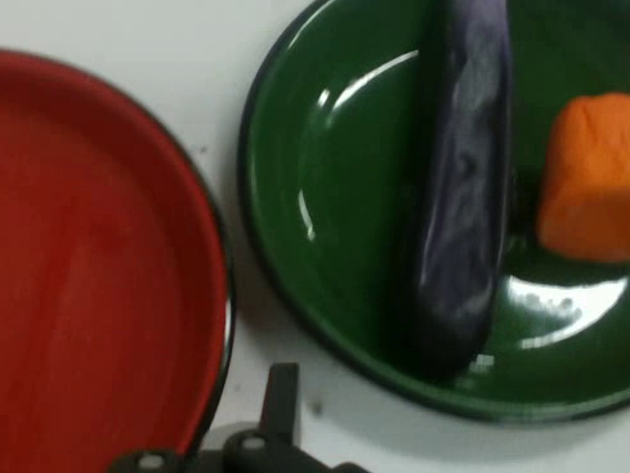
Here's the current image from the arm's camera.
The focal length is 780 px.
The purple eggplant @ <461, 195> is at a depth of 0.306 metres.
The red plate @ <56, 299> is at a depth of 0.328 metres.
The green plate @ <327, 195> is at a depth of 0.350 metres.
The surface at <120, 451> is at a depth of 0.301 metres.
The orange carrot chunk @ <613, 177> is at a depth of 0.291 metres.
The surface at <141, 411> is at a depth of 0.307 metres.
